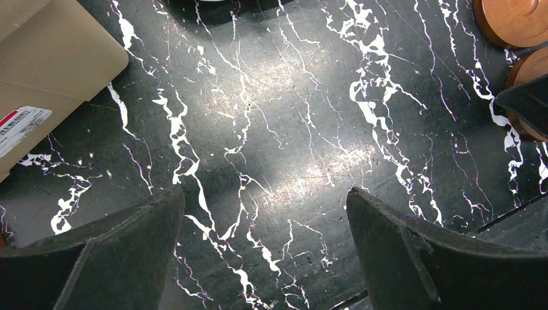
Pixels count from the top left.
how far left-right is the brown wood coaster at (510,19) relative to the hand
(Unit: millimetres)
Answer:
It's 267 millimeters right.
Along the gripper's pointing direction, how far is the fingertip plane from the brown wood coaster at (510,19) in millimetres?
Answer:
Close to 228 millimeters.
